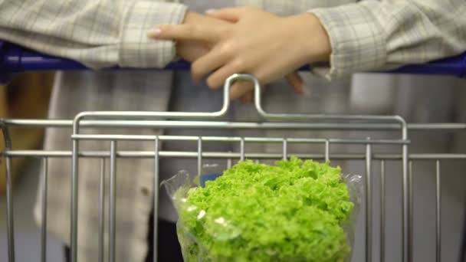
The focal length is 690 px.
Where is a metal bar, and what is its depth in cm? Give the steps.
Location: (230, 139)
Opposite edges: (71, 137), (407, 142)
Span in pixels = √((407 - 71)² + (142 - 137)²) = 336 px
True span ≈ 34.0 cm
Depth = focal length · true span / span in pixels = 690 · 34.0 / 336 = 69.8 cm
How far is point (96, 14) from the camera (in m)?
0.733
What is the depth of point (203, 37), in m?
0.723
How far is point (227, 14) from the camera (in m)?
0.746
